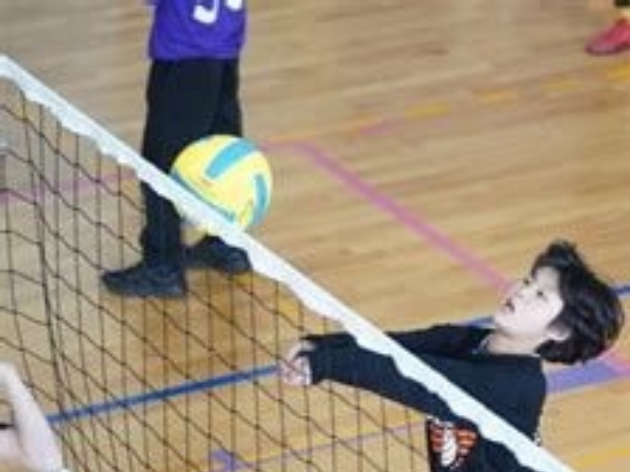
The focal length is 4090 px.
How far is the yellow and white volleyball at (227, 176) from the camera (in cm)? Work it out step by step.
Edges: (182, 150), (268, 213)
Actual span ~ 30.4 cm
Span in pixels = sqrt((268 - 182)**2 + (213 - 150)**2) = 107 px
Depth = focal length * actual span / span in pixels = 4090 * 30.4 / 107 = 1162.0 cm
